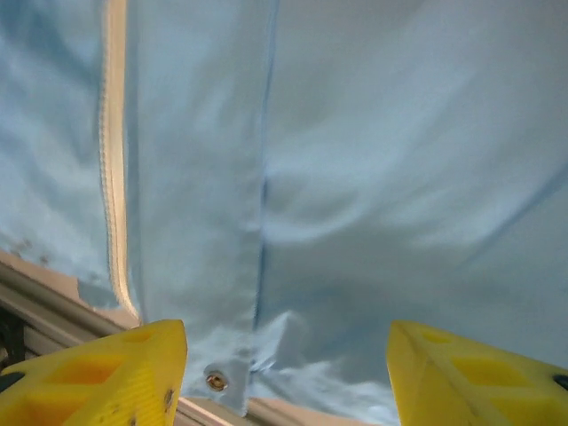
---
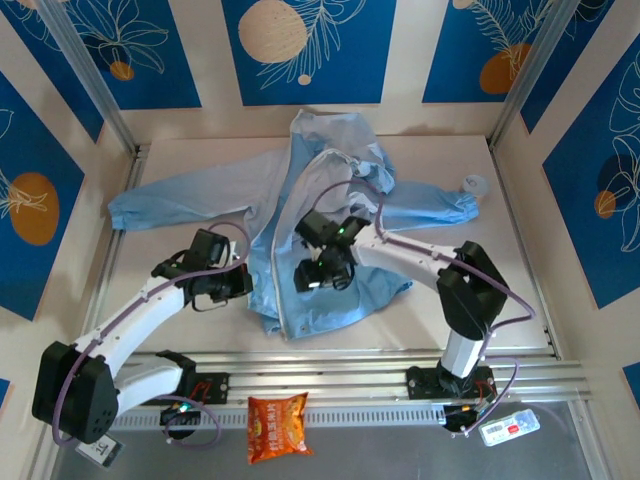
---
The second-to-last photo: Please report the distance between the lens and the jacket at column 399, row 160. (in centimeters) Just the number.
12.0
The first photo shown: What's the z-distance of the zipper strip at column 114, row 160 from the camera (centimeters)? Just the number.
16.0
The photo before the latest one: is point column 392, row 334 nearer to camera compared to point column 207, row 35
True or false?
True.
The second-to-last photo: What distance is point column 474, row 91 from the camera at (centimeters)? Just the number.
10.7
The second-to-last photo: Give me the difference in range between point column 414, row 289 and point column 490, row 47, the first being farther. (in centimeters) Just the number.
3.6
